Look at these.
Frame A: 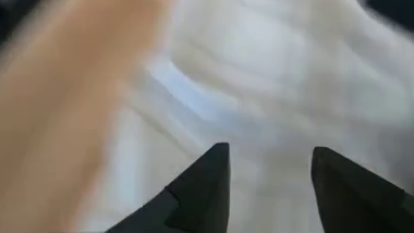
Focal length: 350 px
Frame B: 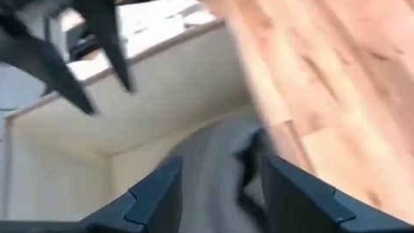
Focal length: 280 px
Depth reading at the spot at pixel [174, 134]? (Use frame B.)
Roughly 0.462 meters

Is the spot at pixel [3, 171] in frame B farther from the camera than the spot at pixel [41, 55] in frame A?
Yes

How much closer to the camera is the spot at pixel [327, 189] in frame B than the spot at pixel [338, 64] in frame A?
0.114 meters

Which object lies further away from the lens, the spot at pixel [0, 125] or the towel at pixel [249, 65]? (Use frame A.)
The towel at pixel [249, 65]

